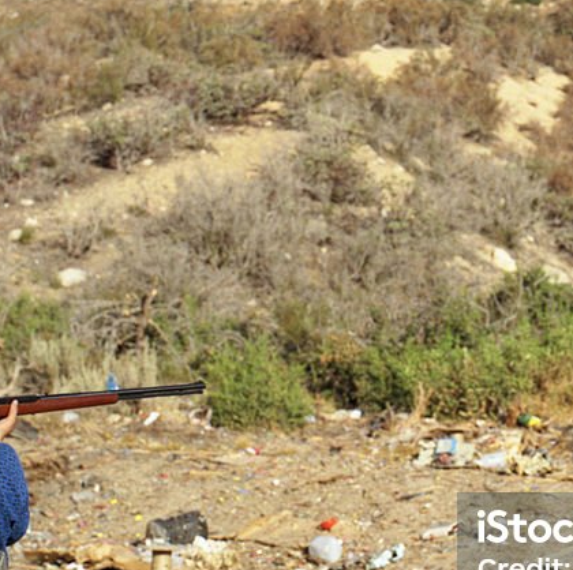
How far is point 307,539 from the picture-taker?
10379 mm

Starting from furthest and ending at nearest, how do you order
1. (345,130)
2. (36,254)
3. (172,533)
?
(345,130) > (36,254) > (172,533)

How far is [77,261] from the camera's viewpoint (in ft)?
53.7

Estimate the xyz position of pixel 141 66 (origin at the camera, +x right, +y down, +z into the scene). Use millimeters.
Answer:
(-2027, -3057, 20478)

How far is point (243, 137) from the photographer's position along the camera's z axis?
63.4ft

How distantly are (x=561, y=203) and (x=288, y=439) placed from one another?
7748 millimetres

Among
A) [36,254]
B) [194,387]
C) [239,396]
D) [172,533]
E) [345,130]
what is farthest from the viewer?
[345,130]

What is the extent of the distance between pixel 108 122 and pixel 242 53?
401 cm

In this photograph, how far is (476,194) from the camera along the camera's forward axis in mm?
18959

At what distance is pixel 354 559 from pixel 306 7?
1688cm

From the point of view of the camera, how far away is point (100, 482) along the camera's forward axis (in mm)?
11571

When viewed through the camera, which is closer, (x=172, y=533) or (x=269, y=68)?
(x=172, y=533)

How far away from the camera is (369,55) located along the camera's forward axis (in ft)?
78.0

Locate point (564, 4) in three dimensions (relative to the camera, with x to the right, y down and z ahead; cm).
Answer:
(607, -612, 3182)

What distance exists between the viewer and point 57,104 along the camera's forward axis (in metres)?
19.7

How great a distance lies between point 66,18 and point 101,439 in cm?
1423

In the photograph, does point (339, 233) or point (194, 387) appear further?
point (339, 233)

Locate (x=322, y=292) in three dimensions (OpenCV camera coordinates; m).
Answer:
(0.39, 0.08, 15.71)

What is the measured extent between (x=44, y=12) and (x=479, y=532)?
28167mm

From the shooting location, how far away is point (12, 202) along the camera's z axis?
57.7 feet

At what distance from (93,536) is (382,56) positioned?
14.6 m

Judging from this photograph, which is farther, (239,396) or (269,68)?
(269,68)

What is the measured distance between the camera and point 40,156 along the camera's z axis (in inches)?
717
